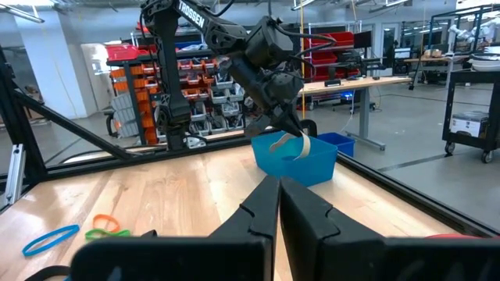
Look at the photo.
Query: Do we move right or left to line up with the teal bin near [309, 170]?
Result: right
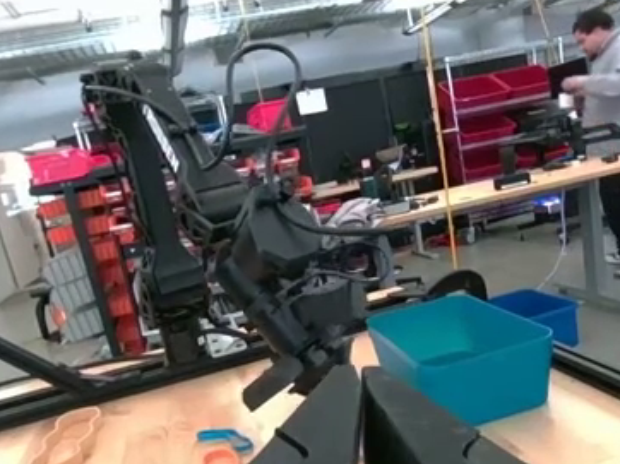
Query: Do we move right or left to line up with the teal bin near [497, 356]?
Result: right
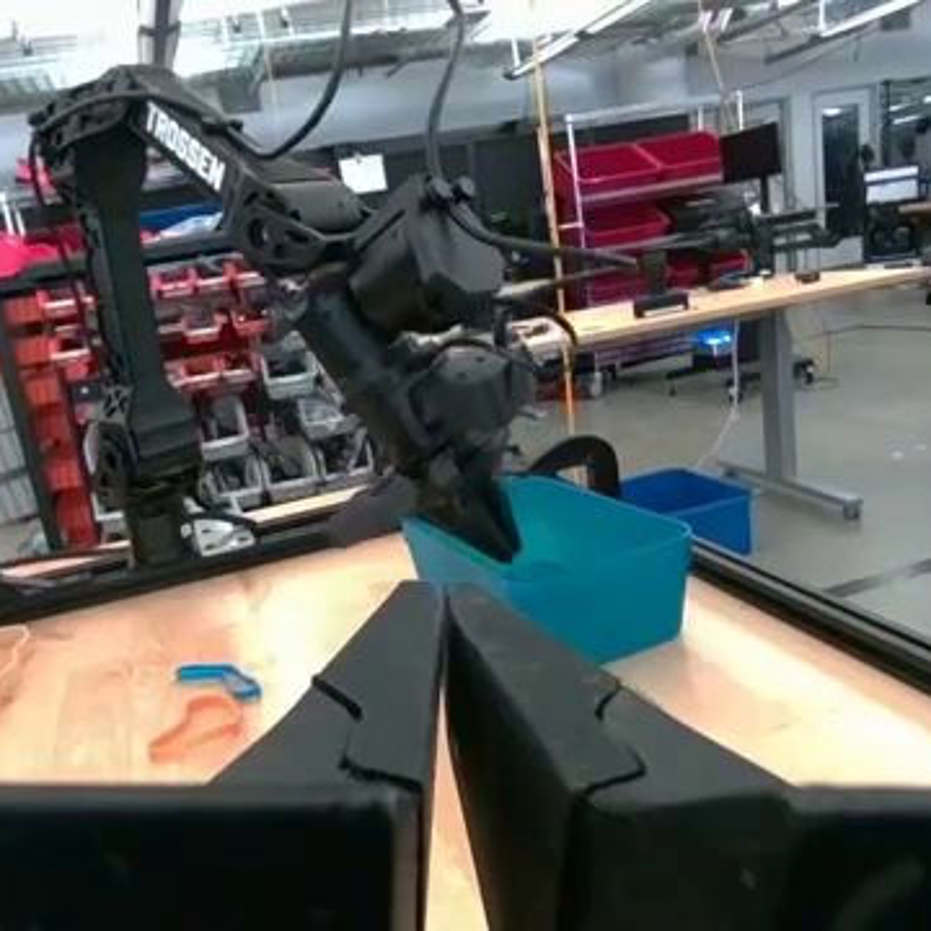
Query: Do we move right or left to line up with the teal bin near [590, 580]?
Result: right
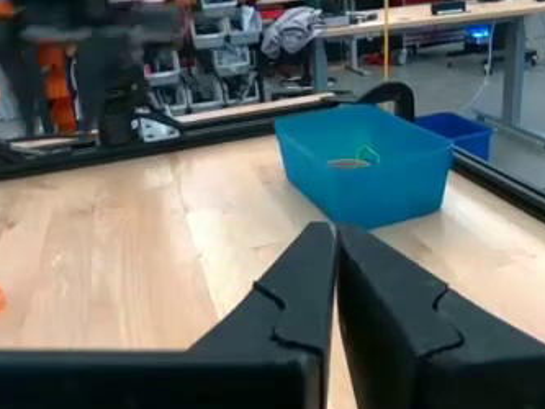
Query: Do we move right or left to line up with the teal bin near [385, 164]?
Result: right
